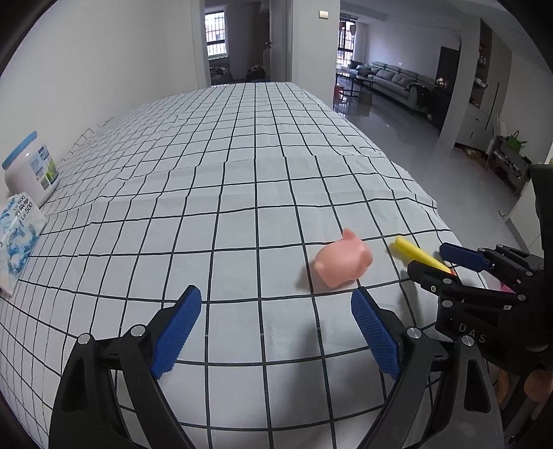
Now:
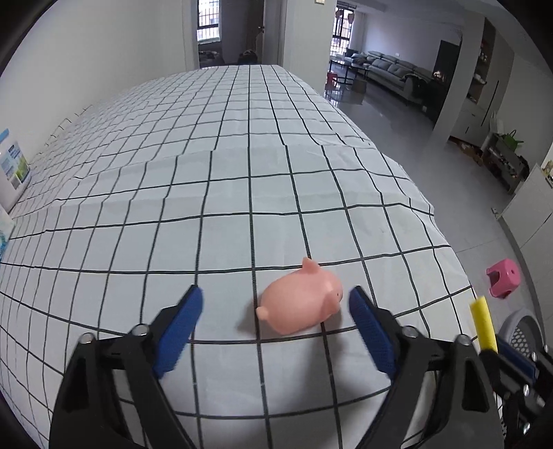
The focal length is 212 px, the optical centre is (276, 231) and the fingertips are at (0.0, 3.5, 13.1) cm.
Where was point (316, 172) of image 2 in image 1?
[341, 176]
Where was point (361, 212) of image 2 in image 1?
[378, 204]
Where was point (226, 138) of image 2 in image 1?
[262, 149]
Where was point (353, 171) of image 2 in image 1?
[369, 174]
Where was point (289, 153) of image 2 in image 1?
[318, 162]
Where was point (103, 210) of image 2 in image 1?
[157, 206]
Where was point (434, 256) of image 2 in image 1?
[437, 236]
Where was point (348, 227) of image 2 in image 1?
[370, 215]
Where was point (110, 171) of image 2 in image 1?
[156, 174]
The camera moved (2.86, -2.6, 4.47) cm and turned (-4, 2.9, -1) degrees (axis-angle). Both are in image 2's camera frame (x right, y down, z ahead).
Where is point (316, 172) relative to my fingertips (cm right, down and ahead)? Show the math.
Match in image 1: (341, 176)
Lens distortion: too large to triangulate
Depth by eye ≈ 19.5 cm
Right of the camera ≈ 3.8 cm
Down from the camera ≈ -5.7 cm
Offset = (right, down, depth) - fingertips = (3.8, -5.7, 19.5) - (0.0, 3.5, 13.1) = (3.8, -9.2, 6.4) cm
Would closing now pinch that exact spot? no
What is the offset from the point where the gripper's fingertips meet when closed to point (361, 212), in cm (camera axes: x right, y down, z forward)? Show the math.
Match in image 1: (378, 204)
Lens distortion: small
With the camera's turn undone = (378, 204) rotated by (4, -2.9, 1) degrees = (367, 191)
Parallax in y = 191 - 212 = -21 px
Pixels from centre = 191 - 231 = -40 px
Depth = (focal length * move down - pixels from centre * move ahead) / parallax = (212 * (-2.6) - (-40) * 4.47) / (-21) = (-551.2 - (-178.8)) / (-21) = -372.4 / (-21) = 17.7 cm
Right of the camera ≈ 7.5 cm
Down from the camera ≈ -1.7 cm
Offset = (right, down, depth) - fingertips = (7.5, -1.7, 17.7) - (0.0, 3.5, 13.1) = (7.5, -5.2, 4.6) cm
Would closing now pinch that exact spot? no
